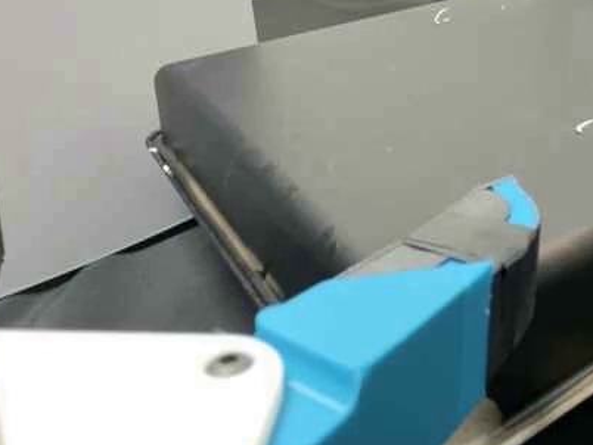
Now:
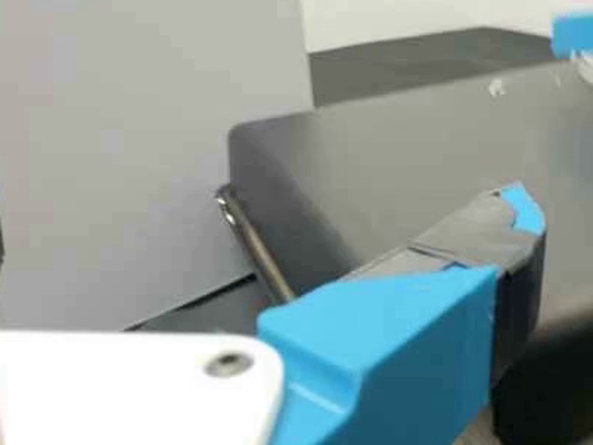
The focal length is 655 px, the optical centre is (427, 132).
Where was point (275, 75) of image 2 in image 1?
[212, 8]
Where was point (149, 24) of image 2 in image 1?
out of view
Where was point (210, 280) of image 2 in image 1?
[149, 225]
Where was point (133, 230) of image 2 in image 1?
[62, 173]
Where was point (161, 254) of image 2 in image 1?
[94, 198]
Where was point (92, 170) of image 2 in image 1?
[11, 108]
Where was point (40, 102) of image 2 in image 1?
out of view
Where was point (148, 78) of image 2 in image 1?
[69, 9]
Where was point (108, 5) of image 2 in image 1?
out of view
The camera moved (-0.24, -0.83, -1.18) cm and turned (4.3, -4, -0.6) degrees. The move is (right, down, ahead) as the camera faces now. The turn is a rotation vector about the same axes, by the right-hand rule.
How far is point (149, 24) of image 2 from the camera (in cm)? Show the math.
Match in image 1: out of view, so can't triangulate
Depth ≈ 34.8 cm
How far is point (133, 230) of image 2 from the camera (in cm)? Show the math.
Match in image 1: (62, 173)
Lens distortion: too large to triangulate
Depth ≈ 35.6 cm
